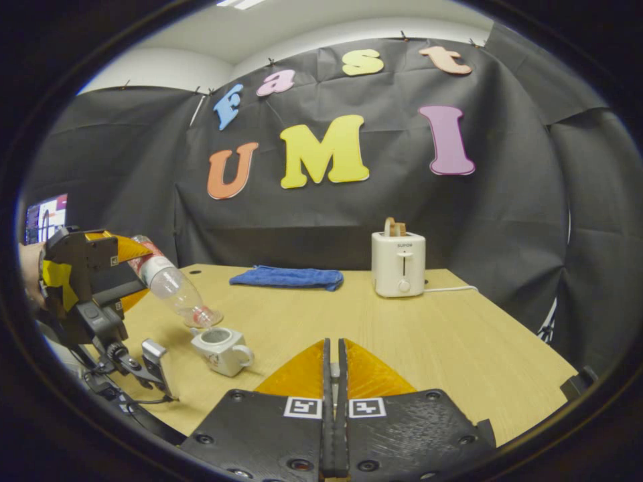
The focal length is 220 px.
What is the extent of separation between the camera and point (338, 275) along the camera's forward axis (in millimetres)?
670

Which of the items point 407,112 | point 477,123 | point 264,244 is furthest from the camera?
point 264,244

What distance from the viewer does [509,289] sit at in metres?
0.51

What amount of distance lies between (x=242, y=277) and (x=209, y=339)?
457 mm

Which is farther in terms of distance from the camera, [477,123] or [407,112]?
[407,112]

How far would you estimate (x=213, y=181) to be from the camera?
39.13 inches

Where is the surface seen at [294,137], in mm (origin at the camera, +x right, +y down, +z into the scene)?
(-125, -509, 820)

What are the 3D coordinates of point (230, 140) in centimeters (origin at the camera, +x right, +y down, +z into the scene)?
(-51.3, -62.4, 97.6)

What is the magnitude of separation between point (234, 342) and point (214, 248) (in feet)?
2.89

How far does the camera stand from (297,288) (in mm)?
620

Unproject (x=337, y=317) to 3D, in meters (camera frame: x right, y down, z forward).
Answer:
(0.031, 0.180, 0.415)

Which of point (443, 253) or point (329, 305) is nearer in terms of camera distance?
point (329, 305)

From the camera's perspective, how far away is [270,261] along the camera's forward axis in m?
0.87

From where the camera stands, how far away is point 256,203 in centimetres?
89.3

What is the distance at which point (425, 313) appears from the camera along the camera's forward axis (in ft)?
1.26

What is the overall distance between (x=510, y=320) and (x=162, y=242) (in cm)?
150.3

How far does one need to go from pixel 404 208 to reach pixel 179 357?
2.454 ft

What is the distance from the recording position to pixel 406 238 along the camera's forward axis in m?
0.47

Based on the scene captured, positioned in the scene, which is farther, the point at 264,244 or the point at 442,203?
the point at 264,244

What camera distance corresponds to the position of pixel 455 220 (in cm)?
60.6

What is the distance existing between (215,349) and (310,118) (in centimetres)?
94.9

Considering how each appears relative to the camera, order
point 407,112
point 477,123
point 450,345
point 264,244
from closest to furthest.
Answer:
1. point 450,345
2. point 477,123
3. point 407,112
4. point 264,244

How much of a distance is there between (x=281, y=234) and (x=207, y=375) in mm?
677
